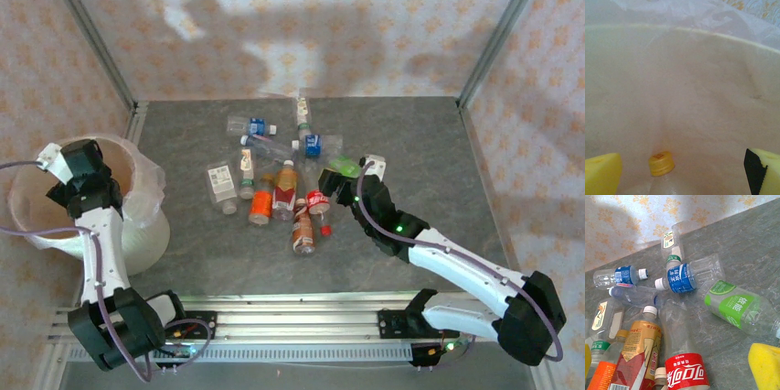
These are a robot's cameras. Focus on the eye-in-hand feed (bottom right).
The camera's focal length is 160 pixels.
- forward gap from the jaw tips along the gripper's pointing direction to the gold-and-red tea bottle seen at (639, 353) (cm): 13.0
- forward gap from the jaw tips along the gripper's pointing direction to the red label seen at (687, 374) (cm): 8.0
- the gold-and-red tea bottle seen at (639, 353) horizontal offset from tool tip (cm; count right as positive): -5.2
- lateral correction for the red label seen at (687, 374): right
